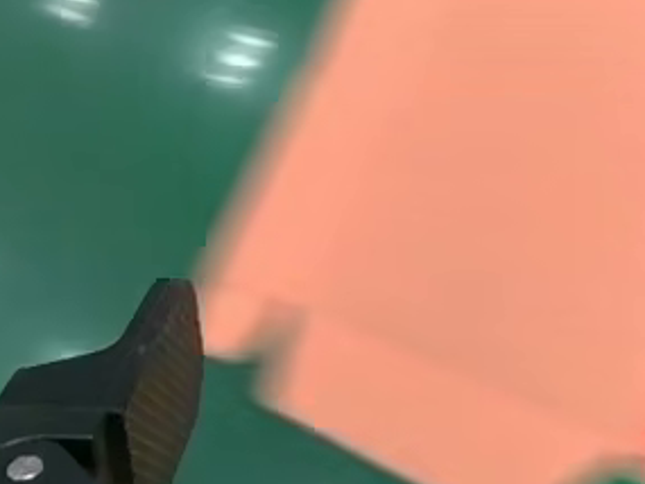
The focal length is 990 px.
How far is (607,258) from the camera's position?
363 mm

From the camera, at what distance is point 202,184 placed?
54.9cm

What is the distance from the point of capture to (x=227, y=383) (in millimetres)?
486

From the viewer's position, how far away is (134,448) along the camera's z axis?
12.8cm

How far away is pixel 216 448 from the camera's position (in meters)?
0.476
